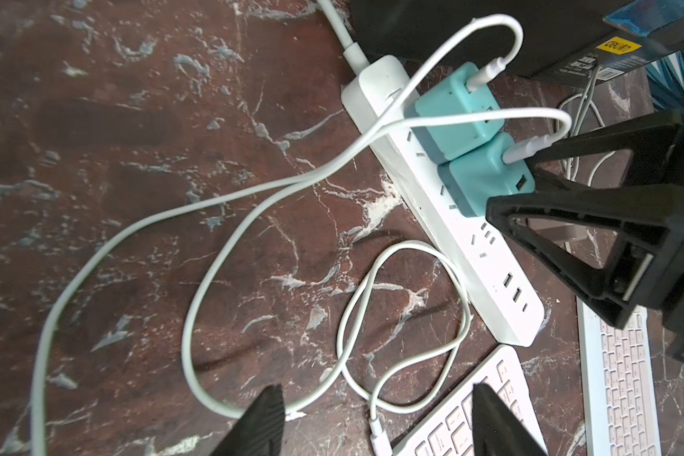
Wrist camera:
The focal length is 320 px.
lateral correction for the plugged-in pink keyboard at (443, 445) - right
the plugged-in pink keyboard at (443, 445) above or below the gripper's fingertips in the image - below
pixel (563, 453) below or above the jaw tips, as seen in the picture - below
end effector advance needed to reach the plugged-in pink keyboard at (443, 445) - 6.4 cm
